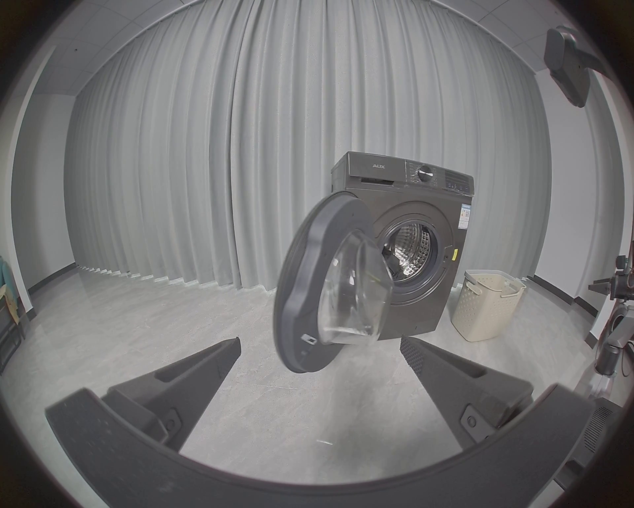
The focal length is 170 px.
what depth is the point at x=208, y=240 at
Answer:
Somewhere near 46.3 in.
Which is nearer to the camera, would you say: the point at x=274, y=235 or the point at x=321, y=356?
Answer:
The point at x=321, y=356 is closer to the camera.
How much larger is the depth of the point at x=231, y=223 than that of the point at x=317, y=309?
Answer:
30.9 in.
